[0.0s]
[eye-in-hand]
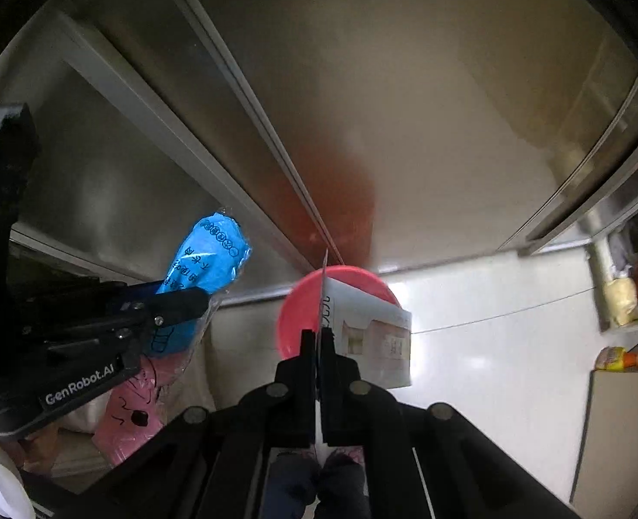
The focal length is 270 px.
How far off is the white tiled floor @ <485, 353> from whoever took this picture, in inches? Maybe 21.9 in.
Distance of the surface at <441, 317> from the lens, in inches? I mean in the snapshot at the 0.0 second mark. I'd say 24.3 in.
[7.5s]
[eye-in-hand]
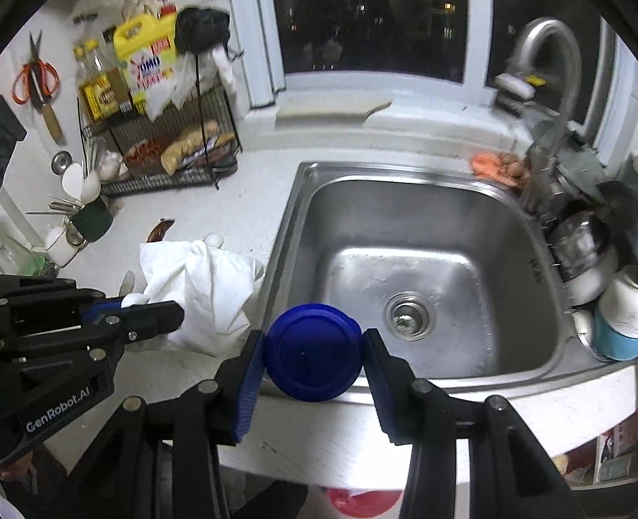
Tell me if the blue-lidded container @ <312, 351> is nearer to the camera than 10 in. yes
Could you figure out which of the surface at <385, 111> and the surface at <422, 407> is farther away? It's the surface at <385, 111>.
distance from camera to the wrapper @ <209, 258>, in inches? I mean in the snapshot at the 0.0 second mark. 5.9 in from the camera.
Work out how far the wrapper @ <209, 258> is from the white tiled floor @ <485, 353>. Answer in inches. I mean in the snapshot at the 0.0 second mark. They're about 27.1 in apart.
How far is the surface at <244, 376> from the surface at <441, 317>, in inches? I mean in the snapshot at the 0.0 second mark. Approximately 21.4 in.
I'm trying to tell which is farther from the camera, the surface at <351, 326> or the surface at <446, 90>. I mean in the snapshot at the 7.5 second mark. The surface at <446, 90>.
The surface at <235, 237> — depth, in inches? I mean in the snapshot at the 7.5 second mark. 16.0 in or so.
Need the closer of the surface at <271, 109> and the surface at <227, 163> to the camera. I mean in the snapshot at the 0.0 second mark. It's the surface at <271, 109>.
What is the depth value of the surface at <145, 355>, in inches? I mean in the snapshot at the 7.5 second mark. Looks like 10.9 in.
